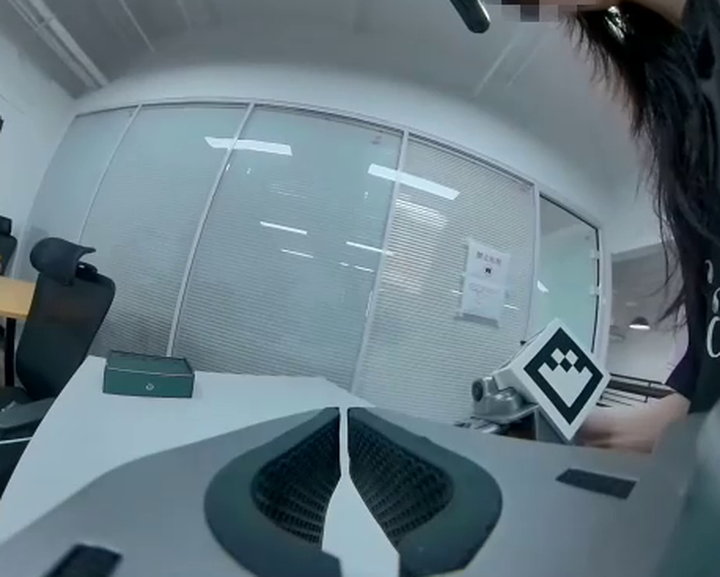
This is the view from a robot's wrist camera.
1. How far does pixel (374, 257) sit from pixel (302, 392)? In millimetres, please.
812 millimetres
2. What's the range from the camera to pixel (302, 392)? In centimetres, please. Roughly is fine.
87 centimetres
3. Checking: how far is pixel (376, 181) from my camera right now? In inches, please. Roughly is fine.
55 inches
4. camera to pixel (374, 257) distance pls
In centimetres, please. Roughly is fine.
133 centimetres
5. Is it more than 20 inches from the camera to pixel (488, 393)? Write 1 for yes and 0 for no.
0
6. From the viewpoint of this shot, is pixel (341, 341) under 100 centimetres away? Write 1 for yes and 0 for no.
0
